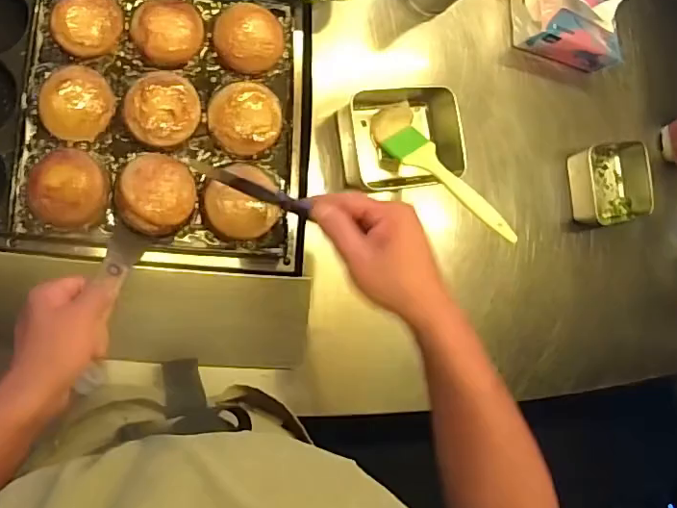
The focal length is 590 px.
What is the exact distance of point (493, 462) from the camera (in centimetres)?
43.0

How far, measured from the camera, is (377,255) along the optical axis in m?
0.46

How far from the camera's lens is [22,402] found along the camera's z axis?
1.240ft

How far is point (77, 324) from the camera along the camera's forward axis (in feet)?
1.39
